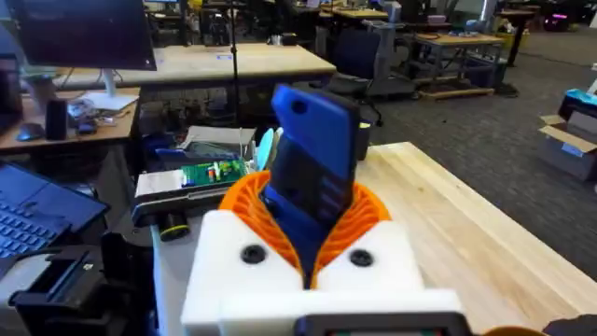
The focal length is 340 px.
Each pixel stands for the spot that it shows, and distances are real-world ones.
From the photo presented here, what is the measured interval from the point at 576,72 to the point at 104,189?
7.453 m

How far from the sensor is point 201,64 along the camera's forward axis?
2324 millimetres

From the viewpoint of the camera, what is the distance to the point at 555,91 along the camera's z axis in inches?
194.75

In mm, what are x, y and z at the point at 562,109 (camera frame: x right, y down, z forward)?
(2295, -469, 3003)

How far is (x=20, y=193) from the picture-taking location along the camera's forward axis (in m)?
0.692

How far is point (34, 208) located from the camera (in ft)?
2.169

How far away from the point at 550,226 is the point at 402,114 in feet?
6.746

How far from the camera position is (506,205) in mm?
2452

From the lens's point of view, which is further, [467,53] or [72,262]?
[467,53]

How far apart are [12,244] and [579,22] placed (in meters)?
9.413

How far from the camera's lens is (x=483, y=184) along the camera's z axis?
270.2 centimetres

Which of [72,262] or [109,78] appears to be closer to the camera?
[72,262]

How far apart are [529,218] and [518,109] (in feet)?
8.168

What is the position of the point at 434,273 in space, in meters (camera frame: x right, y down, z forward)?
(0.226, 0.189, 0.585)

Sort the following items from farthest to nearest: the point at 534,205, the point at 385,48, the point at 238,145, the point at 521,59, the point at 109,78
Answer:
the point at 521,59 > the point at 385,48 > the point at 534,205 > the point at 109,78 > the point at 238,145

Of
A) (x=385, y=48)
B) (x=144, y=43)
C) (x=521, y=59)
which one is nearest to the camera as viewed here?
(x=144, y=43)

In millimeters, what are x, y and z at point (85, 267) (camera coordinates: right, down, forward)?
(-197, 95, 309)

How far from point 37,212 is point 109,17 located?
98.0 centimetres

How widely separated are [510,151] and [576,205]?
856mm

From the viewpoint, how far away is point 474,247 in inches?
25.47

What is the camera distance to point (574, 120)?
2.909m

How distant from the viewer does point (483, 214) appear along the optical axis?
74.3cm

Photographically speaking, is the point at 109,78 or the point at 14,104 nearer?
the point at 14,104
